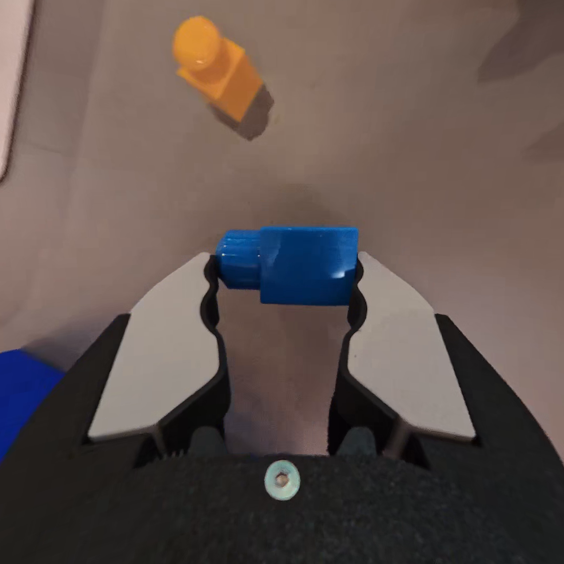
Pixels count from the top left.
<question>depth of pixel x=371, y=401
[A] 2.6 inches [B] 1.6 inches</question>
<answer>[A]</answer>
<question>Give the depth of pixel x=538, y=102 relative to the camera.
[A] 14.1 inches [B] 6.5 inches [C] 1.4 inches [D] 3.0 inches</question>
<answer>[B]</answer>
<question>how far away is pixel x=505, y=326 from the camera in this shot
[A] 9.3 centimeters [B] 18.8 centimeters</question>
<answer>[B]</answer>
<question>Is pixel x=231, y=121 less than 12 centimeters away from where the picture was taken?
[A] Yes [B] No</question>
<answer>[B]</answer>
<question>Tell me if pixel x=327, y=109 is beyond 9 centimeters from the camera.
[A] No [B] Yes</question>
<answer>[B]</answer>
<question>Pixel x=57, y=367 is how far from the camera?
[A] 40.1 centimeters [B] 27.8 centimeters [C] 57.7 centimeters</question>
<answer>[B]</answer>
